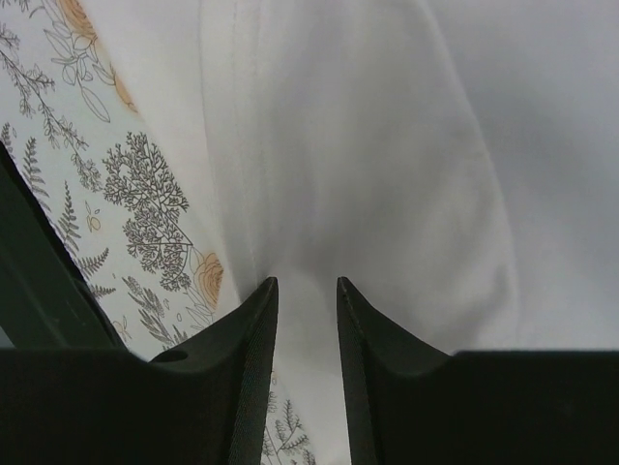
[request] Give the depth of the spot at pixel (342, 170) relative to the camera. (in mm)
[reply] 144 millimeters
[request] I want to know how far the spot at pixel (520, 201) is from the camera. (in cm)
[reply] 12.4 centimeters
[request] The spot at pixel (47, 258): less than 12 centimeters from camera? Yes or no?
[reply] no
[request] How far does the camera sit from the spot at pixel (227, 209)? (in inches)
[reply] 6.8 inches
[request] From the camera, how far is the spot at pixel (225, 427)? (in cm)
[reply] 6.2 centimeters
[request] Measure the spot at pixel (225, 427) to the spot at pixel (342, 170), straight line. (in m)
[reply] 0.103 meters
